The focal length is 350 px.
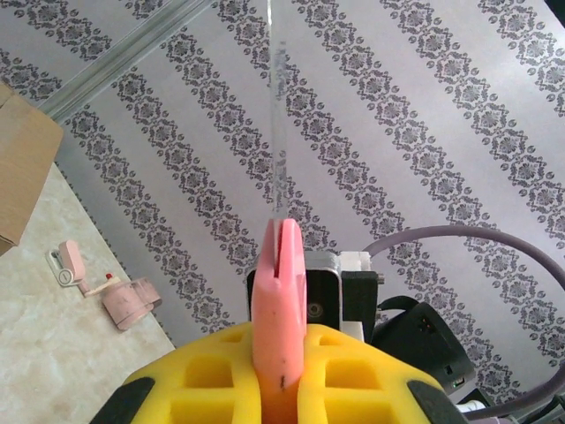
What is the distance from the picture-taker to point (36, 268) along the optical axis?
0.499 meters

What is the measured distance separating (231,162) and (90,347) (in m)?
0.410

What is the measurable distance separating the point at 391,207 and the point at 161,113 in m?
0.513

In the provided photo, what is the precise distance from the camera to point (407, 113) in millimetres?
670

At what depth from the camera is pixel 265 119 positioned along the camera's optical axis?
70.6cm

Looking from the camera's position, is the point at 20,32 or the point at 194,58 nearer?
the point at 20,32

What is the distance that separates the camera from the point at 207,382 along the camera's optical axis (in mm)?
70

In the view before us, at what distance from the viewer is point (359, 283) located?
0.153 meters

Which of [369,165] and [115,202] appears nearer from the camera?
[369,165]

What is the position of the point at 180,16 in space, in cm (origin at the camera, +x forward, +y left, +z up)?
(70.4, 19.7, 40.6)

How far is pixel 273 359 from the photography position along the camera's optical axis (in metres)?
0.066

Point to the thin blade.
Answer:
[279, 133]

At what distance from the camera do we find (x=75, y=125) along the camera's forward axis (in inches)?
29.68

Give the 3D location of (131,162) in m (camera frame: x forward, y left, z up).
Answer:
(0.742, 0.312, 0.111)

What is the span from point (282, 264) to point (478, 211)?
70.5 cm

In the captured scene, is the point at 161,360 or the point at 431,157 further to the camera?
the point at 431,157

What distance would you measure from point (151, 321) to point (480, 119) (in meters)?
0.736

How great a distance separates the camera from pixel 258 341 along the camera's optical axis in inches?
2.61
